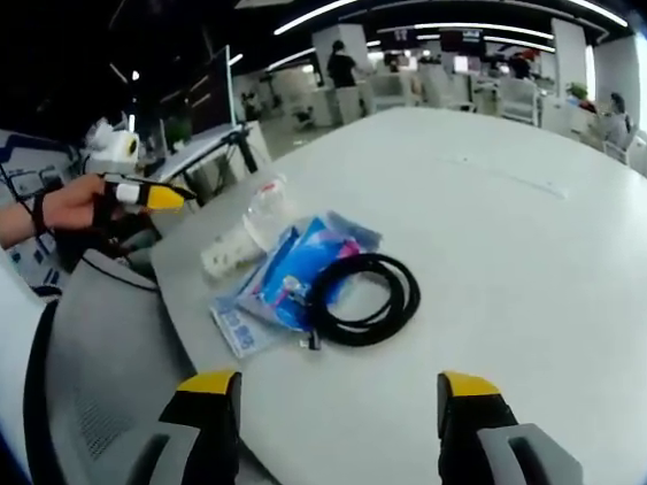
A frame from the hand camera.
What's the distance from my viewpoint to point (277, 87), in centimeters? 393.6 centimeters
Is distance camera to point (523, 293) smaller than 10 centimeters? no
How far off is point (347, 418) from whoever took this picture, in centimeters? 15.6 centimeters
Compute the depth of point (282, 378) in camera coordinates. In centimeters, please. 19.8 centimeters
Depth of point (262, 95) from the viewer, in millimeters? 4007 millimeters
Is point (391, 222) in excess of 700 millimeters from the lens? no
